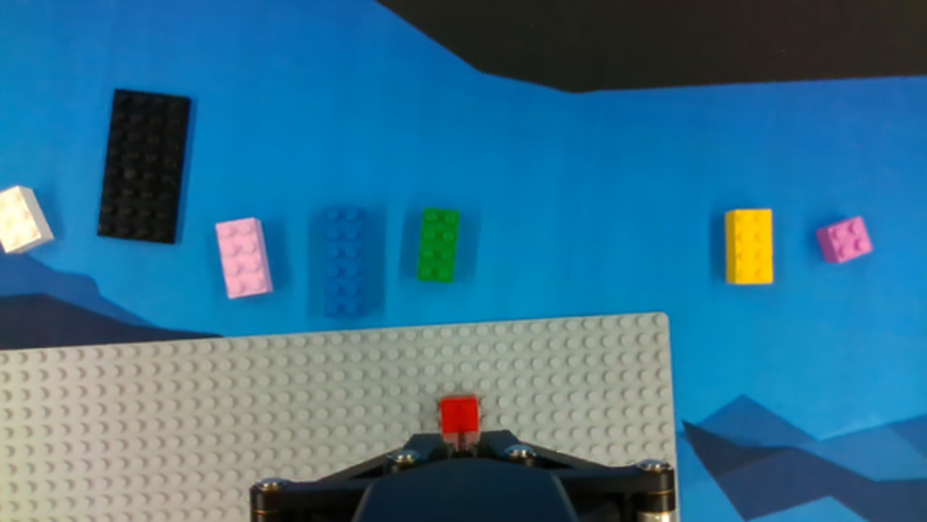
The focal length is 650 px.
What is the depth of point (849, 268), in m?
0.300
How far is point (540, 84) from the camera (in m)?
0.297
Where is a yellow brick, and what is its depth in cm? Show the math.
Pixel: (748, 224)
Edges: (749, 210), (749, 283)
Span in the image = 283 - 210 = 73 px
Physical span ~ 3.2 cm
Distance from the camera = focal length * physical span / span in the image = 650 * 3.2 / 73 = 28.5 cm
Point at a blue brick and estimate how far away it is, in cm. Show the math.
Pixel: (342, 218)
Edges: (344, 208), (344, 318)
Span in the image = 318 - 208 = 110 px
Physical span ~ 4.9 cm
Distance from the camera = focal length * physical span / span in the image = 650 * 4.9 / 110 = 29.0 cm
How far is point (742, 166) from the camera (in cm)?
29.9
